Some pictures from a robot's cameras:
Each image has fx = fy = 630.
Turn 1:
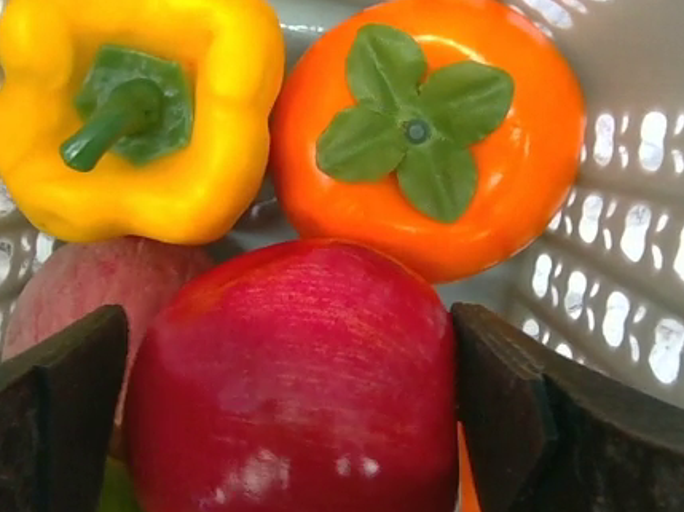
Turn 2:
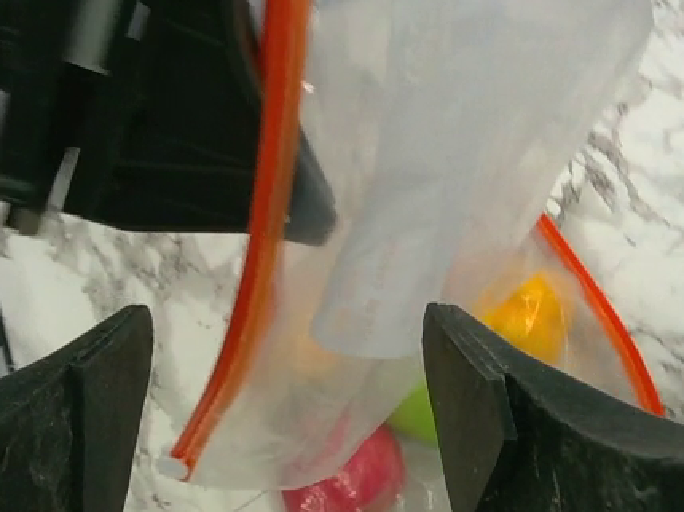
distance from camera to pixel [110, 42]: 5.1 in
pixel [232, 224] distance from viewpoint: 7.8 in
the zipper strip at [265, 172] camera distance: 6.8 in
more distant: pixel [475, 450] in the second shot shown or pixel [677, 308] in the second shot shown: Pixel [677, 308] in the second shot shown
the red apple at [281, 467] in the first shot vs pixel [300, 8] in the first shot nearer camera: The red apple at [281, 467] in the first shot
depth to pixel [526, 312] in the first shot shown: 8.2 in
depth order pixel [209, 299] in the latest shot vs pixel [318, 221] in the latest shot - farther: Pixel [209, 299] in the latest shot
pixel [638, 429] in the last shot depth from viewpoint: 3.0 in
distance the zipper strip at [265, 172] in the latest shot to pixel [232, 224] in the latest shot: 1.3 in
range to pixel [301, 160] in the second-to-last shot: 6.4 in
